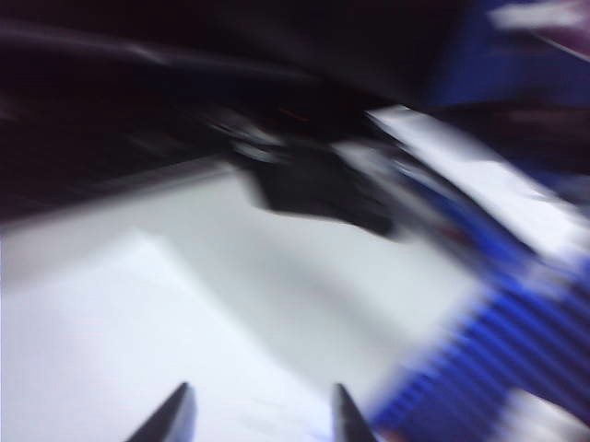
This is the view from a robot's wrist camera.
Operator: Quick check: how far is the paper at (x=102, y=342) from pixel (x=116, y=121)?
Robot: around 31.0 cm
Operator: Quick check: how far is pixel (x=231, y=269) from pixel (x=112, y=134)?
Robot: around 22.6 cm
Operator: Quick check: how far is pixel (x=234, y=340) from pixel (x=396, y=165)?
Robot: around 48.1 cm
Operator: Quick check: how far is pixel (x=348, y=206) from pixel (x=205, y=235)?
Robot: around 25.3 cm
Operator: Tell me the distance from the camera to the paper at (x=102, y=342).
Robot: around 34.1 cm
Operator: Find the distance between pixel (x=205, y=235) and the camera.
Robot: around 49.9 cm
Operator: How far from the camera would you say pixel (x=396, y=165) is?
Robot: around 75.5 cm
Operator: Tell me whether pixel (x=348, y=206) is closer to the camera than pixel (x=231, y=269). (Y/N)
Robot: N
